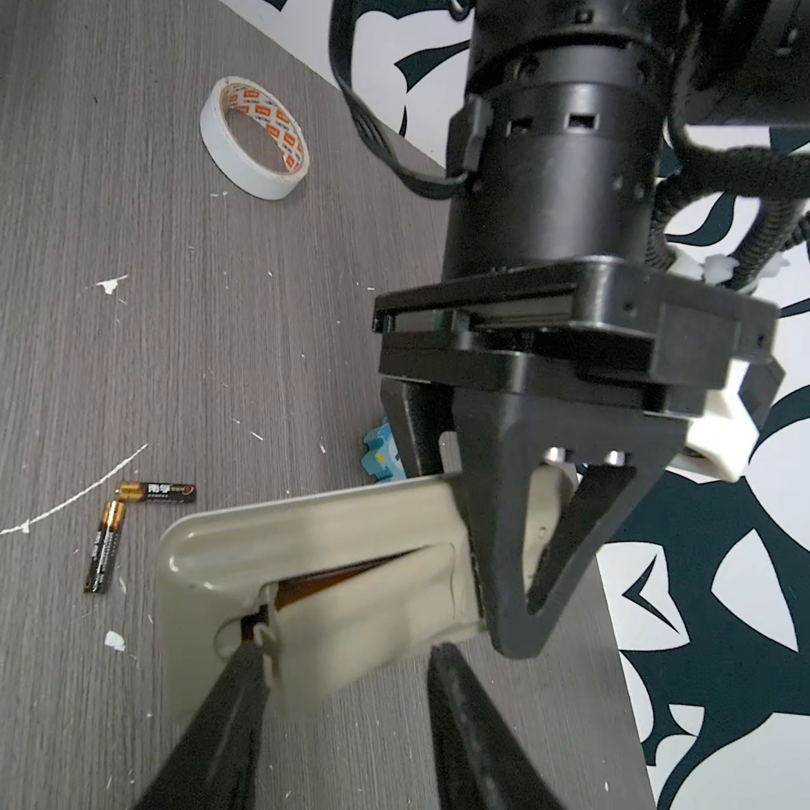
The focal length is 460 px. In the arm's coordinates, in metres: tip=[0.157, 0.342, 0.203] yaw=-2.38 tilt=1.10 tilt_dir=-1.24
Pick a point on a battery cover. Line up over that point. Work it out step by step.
Battery cover: at (365, 604)
Where the gripper would land: (282, 664)
Gap right in the picture ≈ 0.018 m
Gap up in the picture ≈ 0.013 m
Picture right, in the arm's axes = (cos(yaw), sin(yaw)) = (cos(-2.38), sin(-2.38)) = (-0.724, -0.690)
Picture up, in the arm's axes = (-sin(yaw), cos(yaw)) = (0.690, -0.724)
Move = gap right × picture right + gap up × picture up = 0.018 × (-0.724, -0.690) + 0.013 × (0.690, -0.724) = (-0.004, -0.022) m
Target = tip + move = (0.157, 0.342) + (-0.004, -0.022) = (0.153, 0.320) m
Length of the move = √((-0.004)² + (-0.022)²) = 0.022 m
Lined up before the move (within 0.02 m)? 0.022 ≥ 0.02, so no
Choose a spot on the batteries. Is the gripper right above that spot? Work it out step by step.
Batteries: at (103, 549)
Where the gripper would land: (282, 664)
Gap right in the picture ≈ -0.009 m
Gap up in the picture ≈ 0.049 m
Picture right, in the arm's axes = (cos(yaw), sin(yaw)) = (cos(-2.38), sin(-2.38)) = (-0.724, -0.690)
Picture up, in the arm's axes = (-sin(yaw), cos(yaw)) = (0.690, -0.724)
Move = gap right × picture right + gap up × picture up = -0.009 × (-0.724, -0.690) + 0.049 × (0.690, -0.724) = (0.040, -0.029) m
Target = tip + move = (0.157, 0.342) + (0.040, -0.029) = (0.197, 0.313) m
Length of the move = √(0.040² + (-0.029)²) = 0.049 m
Lined up (within 0.02 m)? 0.049 ≥ 0.02, so no
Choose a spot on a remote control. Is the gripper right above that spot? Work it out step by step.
Remote control: at (292, 535)
Where the gripper would land: (282, 664)
Gap right in the picture ≈ -0.003 m
Gap up in the picture ≈ 0.028 m
Picture right, in the arm's axes = (cos(yaw), sin(yaw)) = (cos(-2.38), sin(-2.38)) = (-0.724, -0.690)
Picture up, in the arm's axes = (-sin(yaw), cos(yaw)) = (0.690, -0.724)
Move = gap right × picture right + gap up × picture up = -0.003 × (-0.724, -0.690) + 0.028 × (0.690, -0.724) = (0.021, -0.018) m
Target = tip + move = (0.157, 0.342) + (0.021, -0.018) = (0.178, 0.324) m
Length of the move = √(0.021² + (-0.018)²) = 0.028 m
Lined up (within 0.02 m)? 0.028 ≥ 0.02, so no
